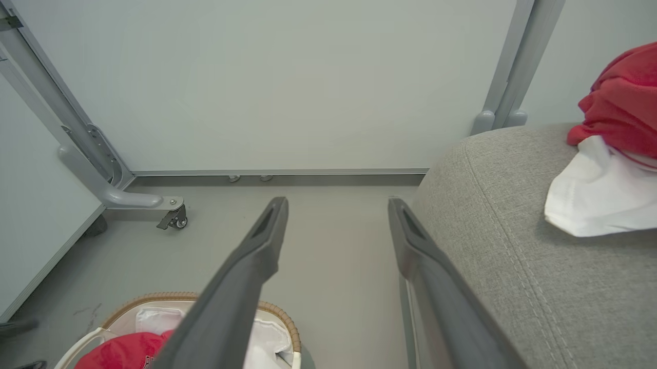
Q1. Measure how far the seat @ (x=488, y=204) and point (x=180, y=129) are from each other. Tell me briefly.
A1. About 0.68 m apart.

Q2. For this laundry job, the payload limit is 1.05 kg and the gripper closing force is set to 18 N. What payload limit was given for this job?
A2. 1.05 kg

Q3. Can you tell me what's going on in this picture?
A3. Two dark gripper fingers reach over a grey floor, with red and white fabric in a rimmed basket at the lower left and more on a grey upholstered surface at the right, in front of white panels.

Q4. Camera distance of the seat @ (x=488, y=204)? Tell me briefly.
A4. Close to 0.23 m.

